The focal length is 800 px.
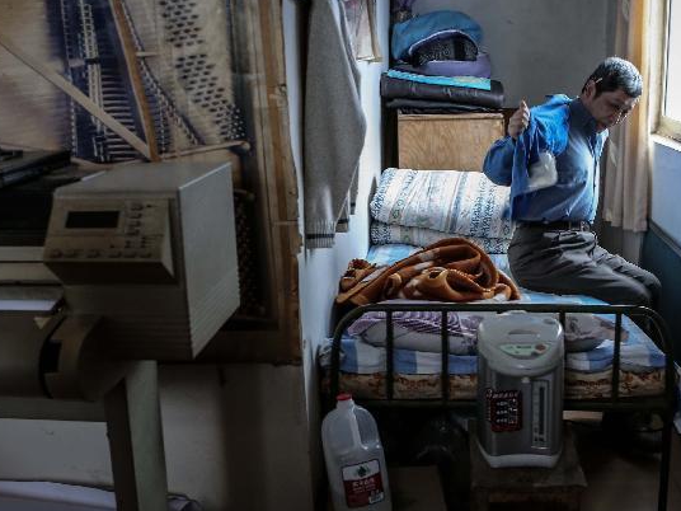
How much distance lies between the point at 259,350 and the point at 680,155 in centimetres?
244

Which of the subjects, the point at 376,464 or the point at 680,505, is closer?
the point at 376,464

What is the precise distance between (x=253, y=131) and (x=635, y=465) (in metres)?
2.04

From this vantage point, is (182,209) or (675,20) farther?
(675,20)

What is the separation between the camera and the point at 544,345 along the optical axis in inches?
87.1

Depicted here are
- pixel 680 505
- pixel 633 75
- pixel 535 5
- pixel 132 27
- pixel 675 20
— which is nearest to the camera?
pixel 132 27

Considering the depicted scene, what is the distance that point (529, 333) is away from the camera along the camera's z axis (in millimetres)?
2268

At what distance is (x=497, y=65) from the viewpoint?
5.58 meters

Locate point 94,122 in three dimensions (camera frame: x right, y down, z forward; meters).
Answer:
(-0.64, -0.35, 2.13)

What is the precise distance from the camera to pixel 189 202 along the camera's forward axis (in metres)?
1.62

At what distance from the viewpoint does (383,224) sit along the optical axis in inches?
162

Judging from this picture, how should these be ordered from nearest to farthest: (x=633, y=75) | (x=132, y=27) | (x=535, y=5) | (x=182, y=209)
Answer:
(x=182, y=209) < (x=132, y=27) < (x=633, y=75) < (x=535, y=5)

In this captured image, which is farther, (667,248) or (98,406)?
(667,248)

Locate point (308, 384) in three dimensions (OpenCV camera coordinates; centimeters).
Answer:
(-9, 37, 234)

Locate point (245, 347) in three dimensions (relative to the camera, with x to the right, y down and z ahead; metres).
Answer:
(-0.26, 0.25, 2.23)

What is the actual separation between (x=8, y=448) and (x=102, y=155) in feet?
3.22

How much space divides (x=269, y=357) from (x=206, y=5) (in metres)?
0.94

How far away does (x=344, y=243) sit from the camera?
3.30 m

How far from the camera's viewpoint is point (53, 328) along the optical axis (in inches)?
63.9

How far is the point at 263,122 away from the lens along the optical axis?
81.3 inches

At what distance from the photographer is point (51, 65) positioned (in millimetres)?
2115

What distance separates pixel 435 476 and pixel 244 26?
56.1 inches

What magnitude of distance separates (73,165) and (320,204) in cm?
66
